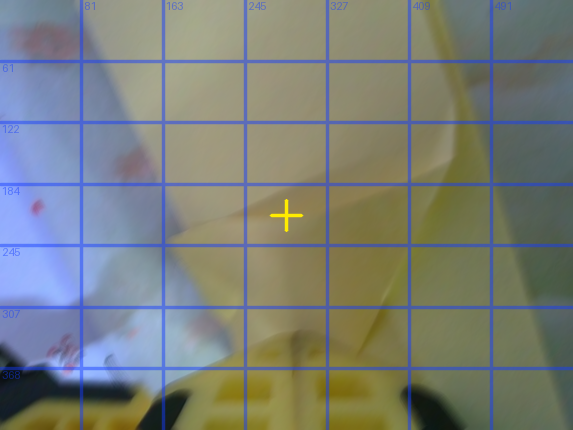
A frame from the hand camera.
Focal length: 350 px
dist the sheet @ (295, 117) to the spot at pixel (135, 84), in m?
About 0.072 metres.
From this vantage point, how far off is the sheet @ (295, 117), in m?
About 0.065 metres.
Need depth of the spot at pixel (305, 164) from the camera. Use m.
About 0.068 metres.
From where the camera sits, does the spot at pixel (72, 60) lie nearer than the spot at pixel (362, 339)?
No.
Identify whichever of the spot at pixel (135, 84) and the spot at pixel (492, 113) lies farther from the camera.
The spot at pixel (135, 84).
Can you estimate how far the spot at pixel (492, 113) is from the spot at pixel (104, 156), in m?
About 0.176 metres.
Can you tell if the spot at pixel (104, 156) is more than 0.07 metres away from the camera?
Yes.
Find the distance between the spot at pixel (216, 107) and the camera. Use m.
About 0.083 metres.
